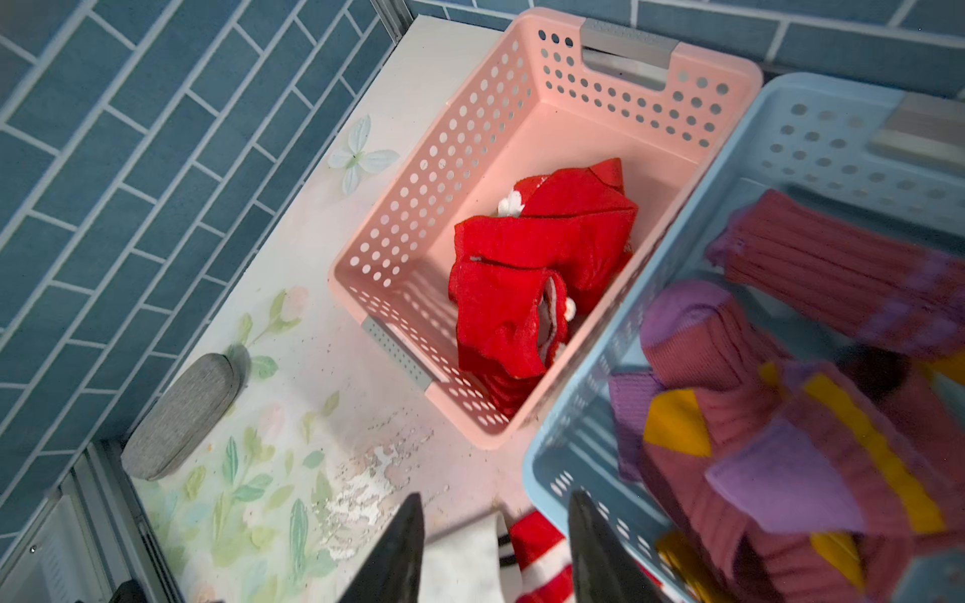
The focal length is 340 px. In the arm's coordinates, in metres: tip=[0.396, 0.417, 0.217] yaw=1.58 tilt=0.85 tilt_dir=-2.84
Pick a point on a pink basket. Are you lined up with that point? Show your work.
Pink basket: pixel (541, 114)
Spot straight below the gripper: (557, 468)
Error right in the image ≈ 0.000 m
Error up in the image ≈ 0.329 m
Image right, in the arm's axes = (cos(yaw), sin(yaw)) = (cos(1.58), sin(1.58)) = (-0.009, 1.000)
Image up, in the arm's axes = (-sin(yaw), cos(yaw)) = (-1.000, -0.009)
Move = error right * image right + error up * image up = 0.000 * (-0.009, 1.000) + 0.329 * (-1.000, -0.009) = (-0.329, -0.003) m
Target = tip + move = (0.396, 0.417) + (-0.329, -0.003) = (0.067, 0.414) m
Length of the move = sqrt((-0.329)^2 + (-0.003)^2) = 0.329 m
Lined up (within 0.02 m)? 0.329 >= 0.02, so no
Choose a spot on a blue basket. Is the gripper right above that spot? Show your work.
Blue basket: pixel (799, 147)
Spot straight below the gripper: (557, 468)
Error right in the image ≈ 0.180 m
Error up in the image ≈ 0.196 m
Image right, in the arm's axes = (cos(yaw), sin(yaw)) = (cos(1.58), sin(1.58)) = (-0.009, 1.000)
Image up, in the arm's axes = (-sin(yaw), cos(yaw)) = (-1.000, -0.009)
Move = error right * image right + error up * image up = 0.180 * (-0.009, 1.000) + 0.196 * (-1.000, -0.009) = (-0.198, 0.178) m
Target = tip + move = (0.396, 0.417) + (-0.198, 0.178) = (0.198, 0.595) m
Length of the move = sqrt((-0.198)^2 + 0.178^2) = 0.266 m
Lined up (within 0.02 m)? 0.266 >= 0.02, so no
